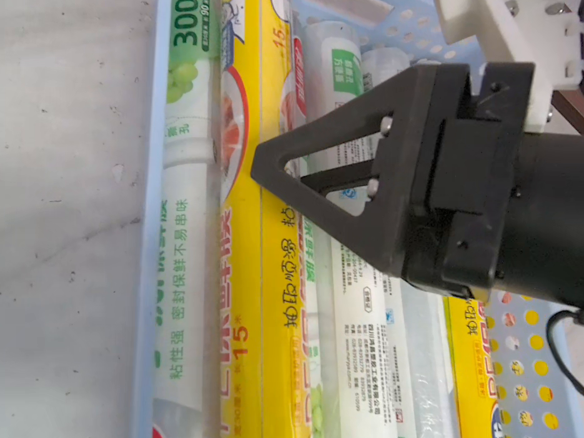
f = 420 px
The camera's distance to pixel 97,140 is greater than its distance to pixel 147,317 by 3.6in.
Of pixel 228,100 and the yellow roll at 257,321, the one sitting further away is pixel 228,100.
Pixel 433,173 lies at roughly 5.7in from the camera.
In terms of distance to the camera, between pixel 211,419 and pixel 391,355 the larger belongs to pixel 391,355.
The distance between the camera and the light-blue basket at 148,257 comes out to 6.3in.
In this image, the depth of pixel 318,200 is roughly 6.6in.
